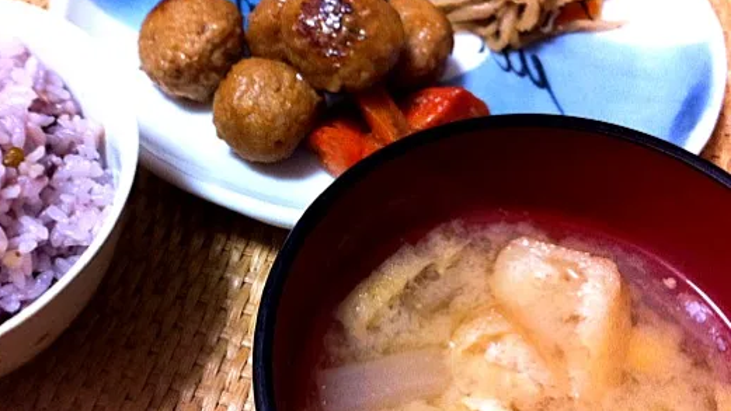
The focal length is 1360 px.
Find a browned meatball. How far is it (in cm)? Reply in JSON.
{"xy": [341, 35], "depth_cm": 39.4}
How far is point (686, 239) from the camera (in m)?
0.340
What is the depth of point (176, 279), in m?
0.386
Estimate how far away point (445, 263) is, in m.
0.343
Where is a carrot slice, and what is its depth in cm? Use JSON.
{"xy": [441, 107], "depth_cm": 41.1}
